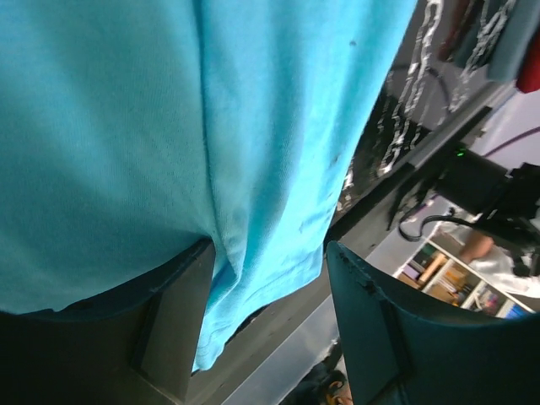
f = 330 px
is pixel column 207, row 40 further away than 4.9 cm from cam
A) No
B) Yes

B)

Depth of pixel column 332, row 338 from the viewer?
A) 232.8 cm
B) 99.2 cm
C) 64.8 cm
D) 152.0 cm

C)

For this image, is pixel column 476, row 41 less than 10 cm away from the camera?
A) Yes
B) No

B)

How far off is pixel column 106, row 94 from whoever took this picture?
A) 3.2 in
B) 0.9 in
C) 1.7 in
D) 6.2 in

A)

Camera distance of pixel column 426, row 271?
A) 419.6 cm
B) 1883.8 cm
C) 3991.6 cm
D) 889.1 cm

A)

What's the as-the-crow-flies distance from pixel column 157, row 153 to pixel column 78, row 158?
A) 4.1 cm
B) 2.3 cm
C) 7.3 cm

B)

